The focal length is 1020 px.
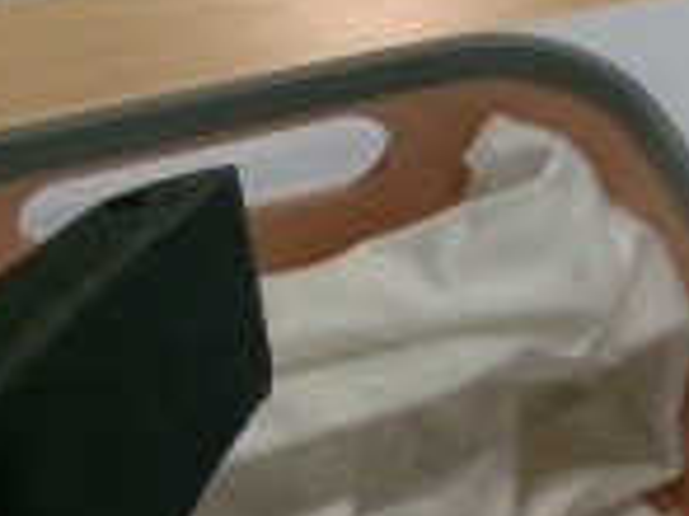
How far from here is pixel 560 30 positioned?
1.256 feet

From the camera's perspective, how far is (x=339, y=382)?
19.7 cm

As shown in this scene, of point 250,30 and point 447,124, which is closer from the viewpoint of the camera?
point 447,124

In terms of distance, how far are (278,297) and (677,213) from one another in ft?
0.287

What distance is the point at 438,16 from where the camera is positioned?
422 mm

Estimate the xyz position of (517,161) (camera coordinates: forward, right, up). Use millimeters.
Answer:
(222, 38, 21)

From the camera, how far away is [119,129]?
234 mm

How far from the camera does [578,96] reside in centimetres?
24.0

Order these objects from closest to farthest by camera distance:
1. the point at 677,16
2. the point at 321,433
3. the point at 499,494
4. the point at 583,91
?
the point at 321,433 < the point at 499,494 < the point at 583,91 < the point at 677,16

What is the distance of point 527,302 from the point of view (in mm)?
197

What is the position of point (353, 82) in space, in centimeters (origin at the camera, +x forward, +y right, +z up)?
(24.0, 0.3, 4.0)

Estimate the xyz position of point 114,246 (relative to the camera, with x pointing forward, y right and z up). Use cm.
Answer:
(8.8, -1.8, 0.1)

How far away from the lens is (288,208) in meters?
0.262

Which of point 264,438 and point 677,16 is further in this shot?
point 677,16

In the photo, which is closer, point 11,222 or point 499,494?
point 499,494

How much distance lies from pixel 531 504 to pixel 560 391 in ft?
0.094

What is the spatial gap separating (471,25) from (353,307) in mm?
243

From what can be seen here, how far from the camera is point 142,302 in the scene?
8.8 centimetres

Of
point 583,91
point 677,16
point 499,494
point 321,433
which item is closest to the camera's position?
point 321,433

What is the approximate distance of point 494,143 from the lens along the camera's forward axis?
0.230 metres

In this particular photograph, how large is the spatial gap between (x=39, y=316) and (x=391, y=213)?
0.639ft

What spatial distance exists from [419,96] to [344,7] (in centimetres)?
19.1

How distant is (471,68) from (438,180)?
33mm
